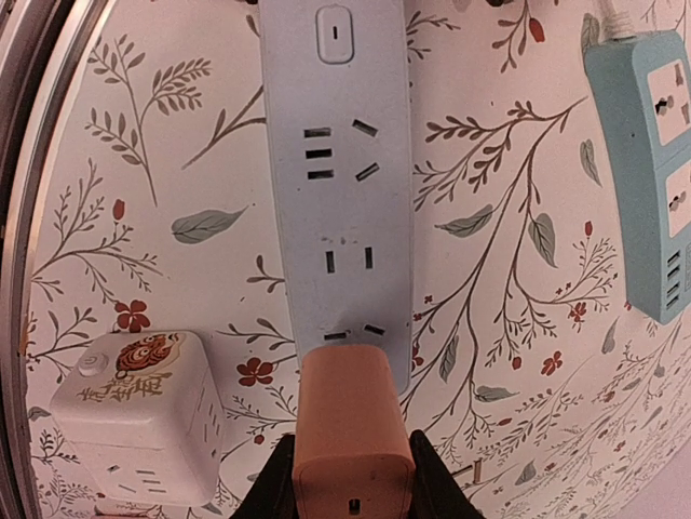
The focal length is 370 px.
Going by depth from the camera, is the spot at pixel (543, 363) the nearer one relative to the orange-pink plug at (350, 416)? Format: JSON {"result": false}
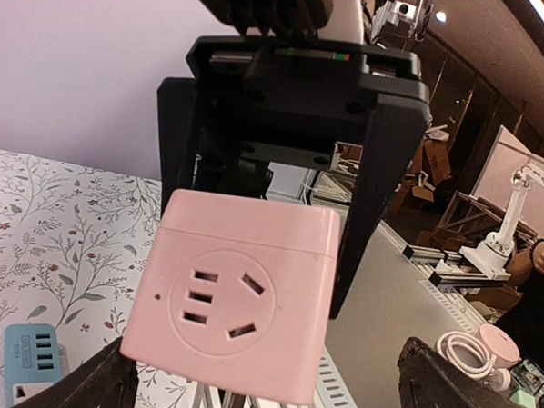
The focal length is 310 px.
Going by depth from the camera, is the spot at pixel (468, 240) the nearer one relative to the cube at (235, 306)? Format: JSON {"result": false}
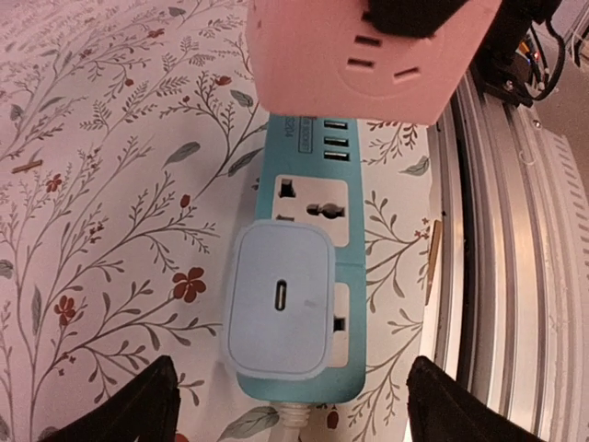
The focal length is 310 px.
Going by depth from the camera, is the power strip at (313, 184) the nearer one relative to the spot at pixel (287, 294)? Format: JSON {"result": false}
